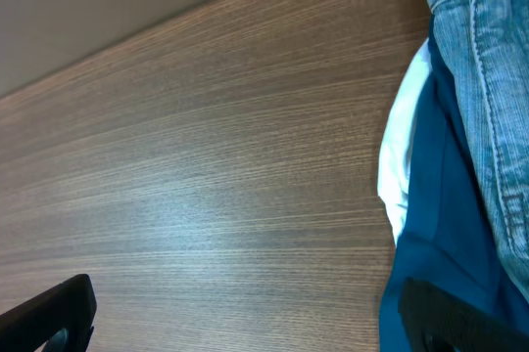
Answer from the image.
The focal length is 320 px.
Operator: Report fingertip-to-blue garment located at (434,264) range. Measure in centimetres.
Robot: 14.8 cm.
